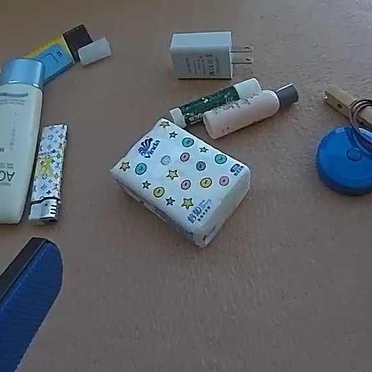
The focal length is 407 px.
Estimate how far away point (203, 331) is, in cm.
21.4
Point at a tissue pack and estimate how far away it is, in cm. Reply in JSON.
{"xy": [179, 178], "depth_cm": 24.5}
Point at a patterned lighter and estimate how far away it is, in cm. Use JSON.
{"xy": [49, 175], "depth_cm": 27.2}
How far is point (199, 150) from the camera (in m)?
0.257
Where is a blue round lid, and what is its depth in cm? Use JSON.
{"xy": [351, 159], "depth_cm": 26.2}
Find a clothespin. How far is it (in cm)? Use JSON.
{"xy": [357, 112], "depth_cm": 28.4}
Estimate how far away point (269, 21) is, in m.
0.372
